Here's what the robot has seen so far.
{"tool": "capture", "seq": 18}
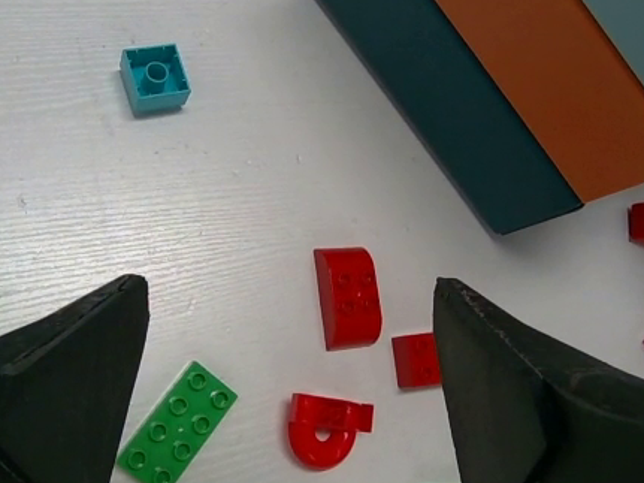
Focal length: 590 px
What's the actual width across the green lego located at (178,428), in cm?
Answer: About 3.2cm.
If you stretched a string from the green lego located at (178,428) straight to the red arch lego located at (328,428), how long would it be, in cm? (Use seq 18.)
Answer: About 8.4cm.
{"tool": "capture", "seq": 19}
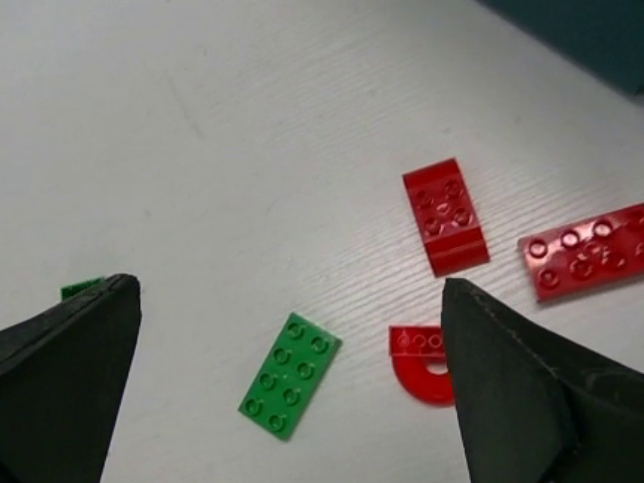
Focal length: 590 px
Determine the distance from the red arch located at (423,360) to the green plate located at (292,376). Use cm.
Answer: About 7.4cm.
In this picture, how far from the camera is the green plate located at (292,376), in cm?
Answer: About 32.7cm.
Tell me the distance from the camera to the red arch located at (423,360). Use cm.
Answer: About 30.4cm.
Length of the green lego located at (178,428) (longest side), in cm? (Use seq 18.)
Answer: About 6.4cm.
